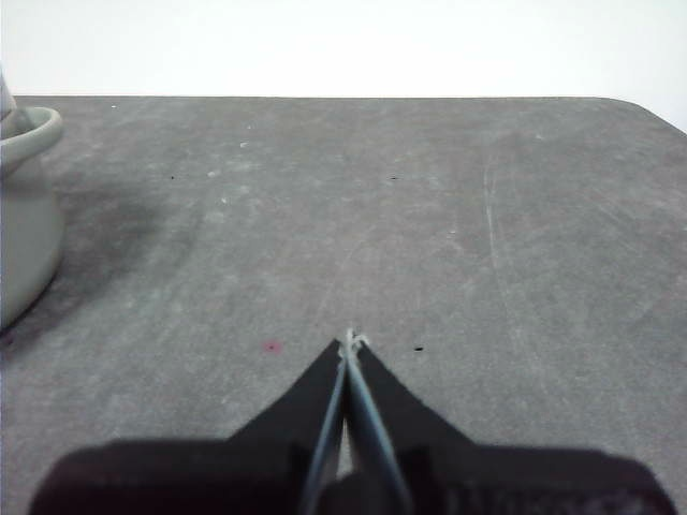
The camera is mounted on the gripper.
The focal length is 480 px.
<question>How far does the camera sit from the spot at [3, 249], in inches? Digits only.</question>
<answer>11</answer>
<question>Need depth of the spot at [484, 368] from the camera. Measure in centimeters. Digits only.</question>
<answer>28</answer>
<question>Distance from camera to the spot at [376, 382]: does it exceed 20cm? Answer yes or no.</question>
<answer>no</answer>
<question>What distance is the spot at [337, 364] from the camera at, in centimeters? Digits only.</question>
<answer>11</answer>
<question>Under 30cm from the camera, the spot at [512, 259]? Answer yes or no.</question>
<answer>no</answer>
